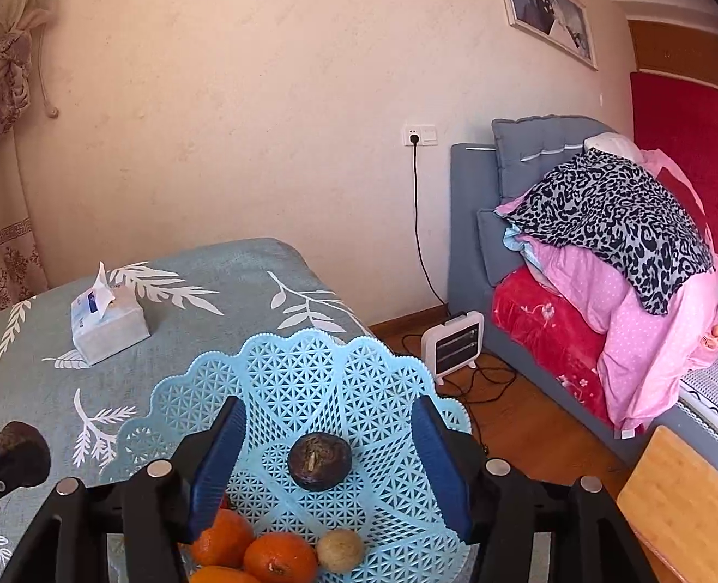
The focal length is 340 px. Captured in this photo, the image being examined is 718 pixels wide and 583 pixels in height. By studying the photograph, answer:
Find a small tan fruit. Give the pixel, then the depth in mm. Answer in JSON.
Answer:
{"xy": [341, 550], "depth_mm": 128}

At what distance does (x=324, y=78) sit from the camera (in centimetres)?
106.4

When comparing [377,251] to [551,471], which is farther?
[377,251]

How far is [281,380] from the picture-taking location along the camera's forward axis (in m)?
0.239

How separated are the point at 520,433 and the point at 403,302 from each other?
819 mm

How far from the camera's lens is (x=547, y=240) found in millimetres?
1131

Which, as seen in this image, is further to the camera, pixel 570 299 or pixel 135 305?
pixel 570 299

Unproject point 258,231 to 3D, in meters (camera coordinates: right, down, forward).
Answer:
(-0.362, -0.225, 1.178)

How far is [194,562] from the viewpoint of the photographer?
0.126 metres

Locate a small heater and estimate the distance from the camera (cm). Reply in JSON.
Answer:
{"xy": [455, 348], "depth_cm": 130.9}

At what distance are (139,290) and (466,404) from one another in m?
1.161

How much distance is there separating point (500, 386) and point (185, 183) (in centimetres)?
142.9

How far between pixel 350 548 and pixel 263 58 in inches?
50.92

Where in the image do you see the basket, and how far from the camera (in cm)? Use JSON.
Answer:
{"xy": [330, 376], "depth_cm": 23.6}

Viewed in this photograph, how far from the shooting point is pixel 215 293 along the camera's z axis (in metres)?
0.435

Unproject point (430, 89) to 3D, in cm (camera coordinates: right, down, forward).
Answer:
(33.2, -88.5, 125.3)

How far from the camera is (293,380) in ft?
0.785

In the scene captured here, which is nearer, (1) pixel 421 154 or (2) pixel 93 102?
(2) pixel 93 102

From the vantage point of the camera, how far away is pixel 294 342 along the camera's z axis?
0.241 m

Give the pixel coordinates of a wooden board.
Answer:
[689, 506]

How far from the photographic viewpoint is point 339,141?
118.7 centimetres
